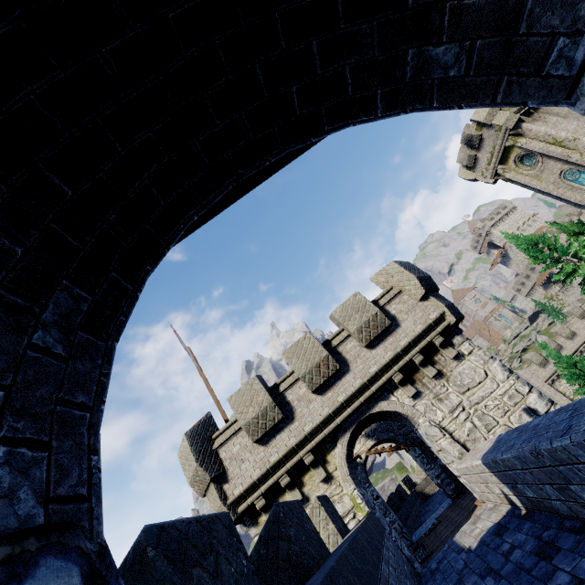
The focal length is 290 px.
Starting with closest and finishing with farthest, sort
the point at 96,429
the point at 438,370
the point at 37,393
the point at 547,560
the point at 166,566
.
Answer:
the point at 37,393
the point at 96,429
the point at 166,566
the point at 547,560
the point at 438,370

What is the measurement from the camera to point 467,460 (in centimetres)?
754

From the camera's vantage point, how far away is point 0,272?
1.08 metres

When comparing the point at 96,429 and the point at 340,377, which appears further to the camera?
the point at 340,377

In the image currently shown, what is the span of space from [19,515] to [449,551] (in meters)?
9.89

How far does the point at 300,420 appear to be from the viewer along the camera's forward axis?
10.0 m

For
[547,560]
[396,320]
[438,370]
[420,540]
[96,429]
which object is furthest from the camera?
[420,540]

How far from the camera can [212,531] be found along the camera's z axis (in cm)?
271

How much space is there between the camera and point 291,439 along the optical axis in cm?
981

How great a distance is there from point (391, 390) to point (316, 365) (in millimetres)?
2735

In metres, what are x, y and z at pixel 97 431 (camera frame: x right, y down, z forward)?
(-0.85, 0.61, 1.27)

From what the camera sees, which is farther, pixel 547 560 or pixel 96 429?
pixel 547 560

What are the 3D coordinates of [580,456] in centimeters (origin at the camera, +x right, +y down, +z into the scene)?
(301, 171, 306)

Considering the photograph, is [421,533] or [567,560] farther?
[421,533]

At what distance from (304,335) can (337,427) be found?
333 cm

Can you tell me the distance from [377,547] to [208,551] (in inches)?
172

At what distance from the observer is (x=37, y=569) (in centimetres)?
79

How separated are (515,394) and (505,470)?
5150 mm

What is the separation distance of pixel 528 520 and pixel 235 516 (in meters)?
7.65

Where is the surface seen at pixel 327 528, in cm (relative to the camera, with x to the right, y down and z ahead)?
(79, 531, 658)

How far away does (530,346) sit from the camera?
235 feet

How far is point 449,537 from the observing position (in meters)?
10.2

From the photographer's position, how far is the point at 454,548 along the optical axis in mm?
7109
